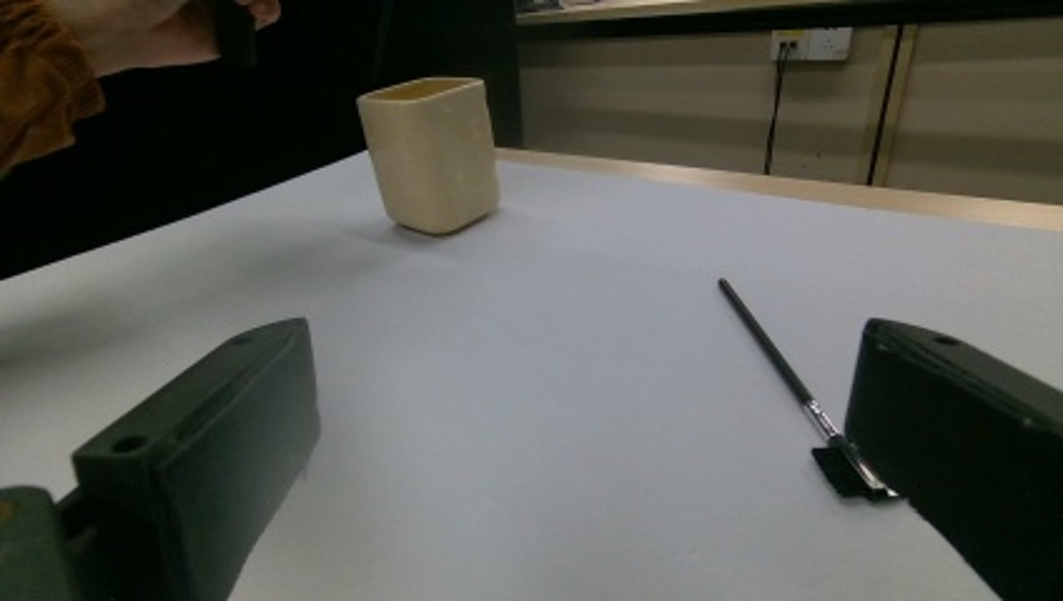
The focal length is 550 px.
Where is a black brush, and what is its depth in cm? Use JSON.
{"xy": [853, 479], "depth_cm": 20.0}
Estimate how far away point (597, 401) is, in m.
0.258
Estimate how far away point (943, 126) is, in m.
1.208
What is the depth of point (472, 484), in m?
0.225
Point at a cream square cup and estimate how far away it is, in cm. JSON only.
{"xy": [427, 118], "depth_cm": 39.7}
